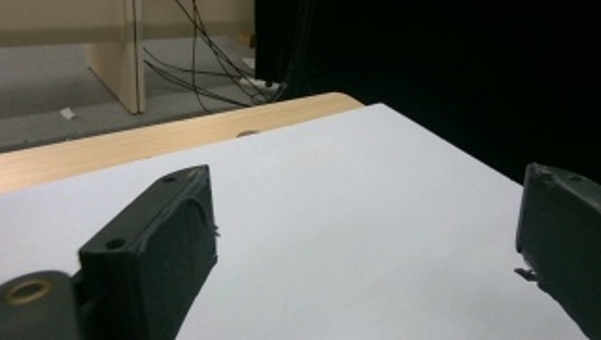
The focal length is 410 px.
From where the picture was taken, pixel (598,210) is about 3 in away.
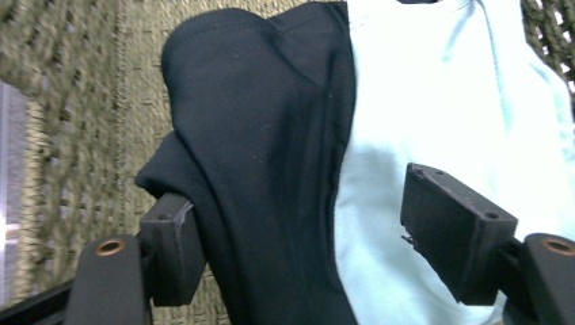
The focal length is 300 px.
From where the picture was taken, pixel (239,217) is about 3 in away.
